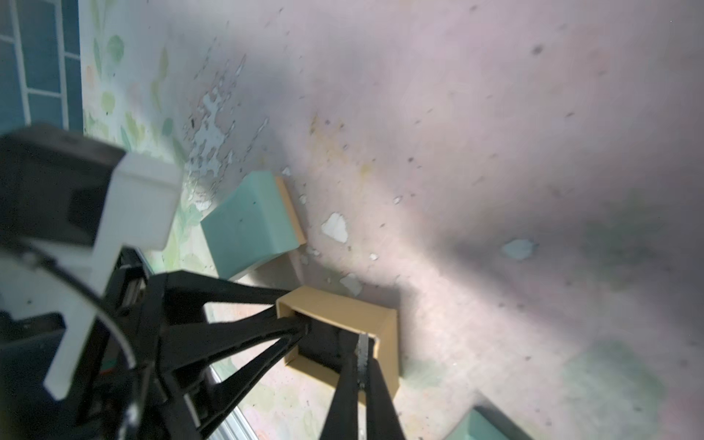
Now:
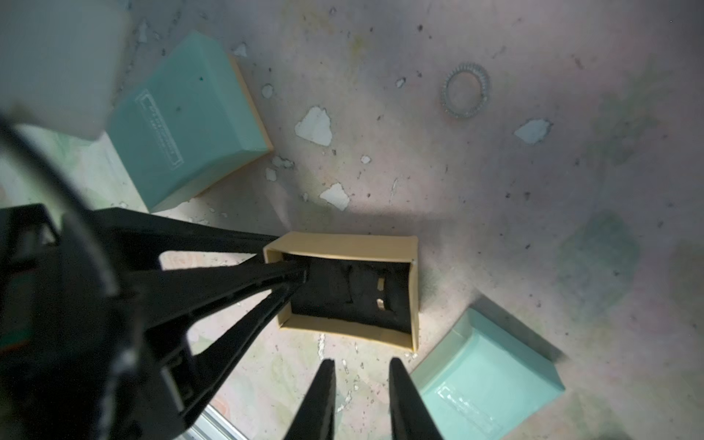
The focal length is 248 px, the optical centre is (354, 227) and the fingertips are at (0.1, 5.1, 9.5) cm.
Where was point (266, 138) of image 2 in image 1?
[299, 235]
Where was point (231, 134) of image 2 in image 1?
[269, 242]
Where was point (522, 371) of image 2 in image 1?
out of view
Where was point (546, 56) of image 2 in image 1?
[523, 185]
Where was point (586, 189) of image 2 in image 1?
[583, 310]
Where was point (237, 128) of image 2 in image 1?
[273, 238]
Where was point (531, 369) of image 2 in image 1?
out of view
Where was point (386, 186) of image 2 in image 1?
[390, 280]
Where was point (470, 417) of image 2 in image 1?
out of view
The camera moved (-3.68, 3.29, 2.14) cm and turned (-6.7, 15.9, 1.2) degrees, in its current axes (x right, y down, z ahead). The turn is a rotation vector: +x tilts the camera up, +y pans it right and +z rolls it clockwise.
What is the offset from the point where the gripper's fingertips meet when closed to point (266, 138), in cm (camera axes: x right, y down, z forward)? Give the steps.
Match in image 1: (299, 235)
Lens distortion: small, but non-square pixels can throw off triangulation
Estimated depth ≈ 13.5 cm
Right of the camera ≈ -4.8 cm
Down from the camera ≈ -4.5 cm
From the fingertips = (right, down, depth) − fingertips = (-4.8, -4.5, 13.5) − (0.1, 5.1, 9.5) = (-4.9, -9.6, 4.0) cm
Is that point where the fingertips would close? no
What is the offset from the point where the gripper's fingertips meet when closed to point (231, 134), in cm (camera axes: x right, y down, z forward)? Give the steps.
Match in image 1: (269, 242)
Lens distortion: small, but non-square pixels can throw off triangulation
Estimated depth ≈ 11.7 cm
Right of the camera ≈ -5.9 cm
Down from the camera ≈ -4.1 cm
From the fingertips = (right, down, depth) − fingertips = (-5.9, -4.1, 11.7) − (0.1, 5.1, 9.5) = (-6.0, -9.2, 2.2) cm
Is that point where the fingertips would close? no
